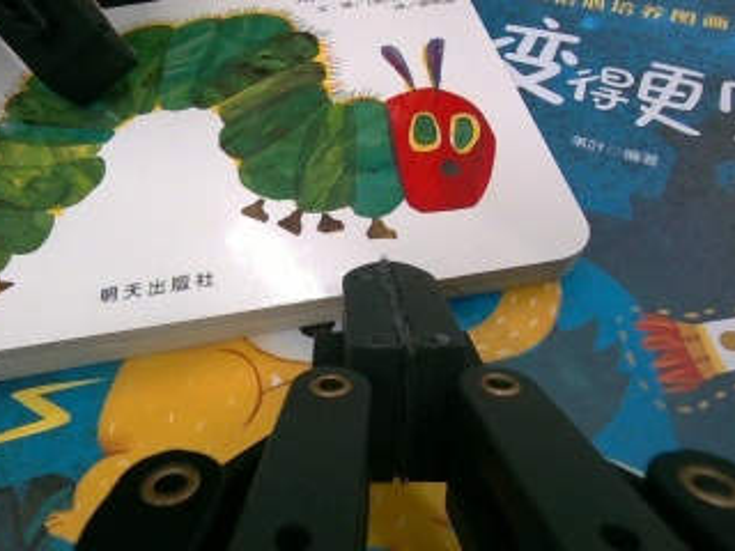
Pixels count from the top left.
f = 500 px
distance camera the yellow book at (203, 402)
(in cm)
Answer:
10.7
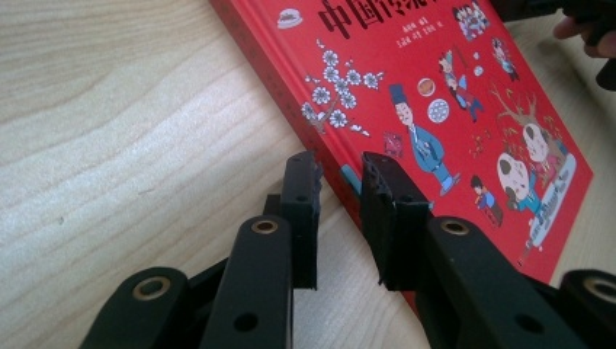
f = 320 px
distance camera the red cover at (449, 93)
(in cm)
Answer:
15.1
